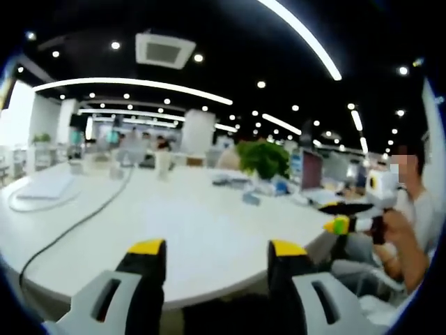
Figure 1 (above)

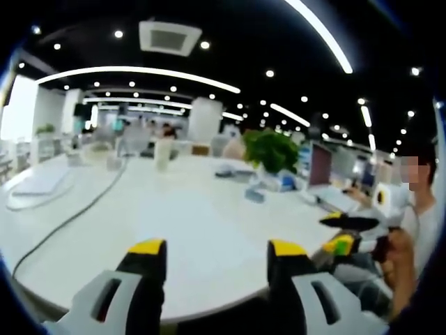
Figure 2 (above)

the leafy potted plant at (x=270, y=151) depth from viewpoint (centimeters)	64.5
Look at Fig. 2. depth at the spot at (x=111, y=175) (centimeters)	46.7
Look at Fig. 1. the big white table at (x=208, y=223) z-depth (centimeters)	34.6
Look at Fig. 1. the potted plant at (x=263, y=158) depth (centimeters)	71.4
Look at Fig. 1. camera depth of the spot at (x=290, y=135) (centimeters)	565.7
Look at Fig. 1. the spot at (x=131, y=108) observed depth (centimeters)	497.7
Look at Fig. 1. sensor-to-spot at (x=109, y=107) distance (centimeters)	440.5
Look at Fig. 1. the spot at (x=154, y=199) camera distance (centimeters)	44.0
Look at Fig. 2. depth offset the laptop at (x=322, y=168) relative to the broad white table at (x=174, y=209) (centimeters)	36.8
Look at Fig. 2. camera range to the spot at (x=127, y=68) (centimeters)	263.0
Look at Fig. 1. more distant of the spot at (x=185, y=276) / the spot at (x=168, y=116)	spot at (x=168, y=116)
